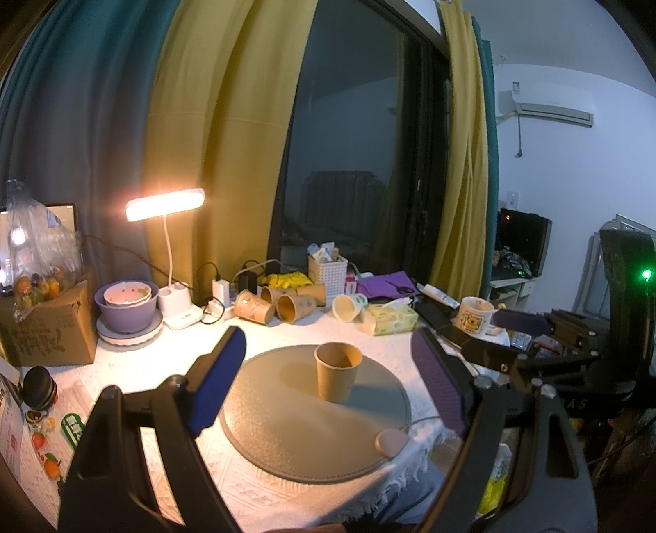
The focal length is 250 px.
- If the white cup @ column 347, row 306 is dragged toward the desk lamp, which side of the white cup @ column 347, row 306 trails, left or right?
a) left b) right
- b)
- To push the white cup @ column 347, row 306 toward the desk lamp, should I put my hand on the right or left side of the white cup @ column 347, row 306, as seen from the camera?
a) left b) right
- b)
